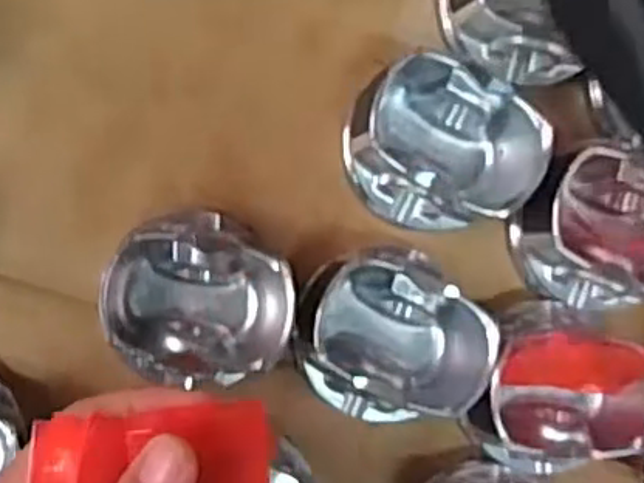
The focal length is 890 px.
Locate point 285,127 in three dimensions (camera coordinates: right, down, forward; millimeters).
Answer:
(-16, -47, 375)

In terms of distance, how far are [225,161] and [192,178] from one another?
0.60 inches

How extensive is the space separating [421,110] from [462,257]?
0.214ft

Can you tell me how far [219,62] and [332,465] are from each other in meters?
0.174

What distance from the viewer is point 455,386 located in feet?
1.204

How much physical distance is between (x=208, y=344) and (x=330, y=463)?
85mm

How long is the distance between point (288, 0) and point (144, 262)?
12.3cm

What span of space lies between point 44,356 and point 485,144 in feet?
0.662

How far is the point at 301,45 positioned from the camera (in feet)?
1.234

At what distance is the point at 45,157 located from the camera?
0.349 metres

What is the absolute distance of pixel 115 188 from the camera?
354 millimetres

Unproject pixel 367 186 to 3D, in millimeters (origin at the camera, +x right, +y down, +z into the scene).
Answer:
(17, -22, 366)

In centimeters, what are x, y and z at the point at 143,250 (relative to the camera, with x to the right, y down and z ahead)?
(-7.1, 0.3, 34.7)

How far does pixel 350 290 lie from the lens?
37.0 centimetres

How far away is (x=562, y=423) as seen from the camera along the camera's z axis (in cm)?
37.1

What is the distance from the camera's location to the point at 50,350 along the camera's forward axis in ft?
1.130

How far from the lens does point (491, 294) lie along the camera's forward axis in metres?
0.398

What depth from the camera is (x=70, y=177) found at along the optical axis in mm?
351
